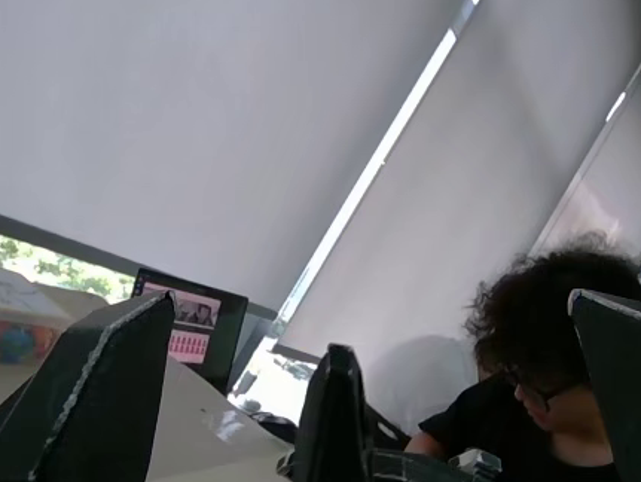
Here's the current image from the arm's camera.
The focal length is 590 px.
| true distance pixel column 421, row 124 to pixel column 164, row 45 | 27.7 inches |
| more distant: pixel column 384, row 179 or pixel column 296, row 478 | pixel column 384, row 179 |
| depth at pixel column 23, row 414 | 2.5 inches |
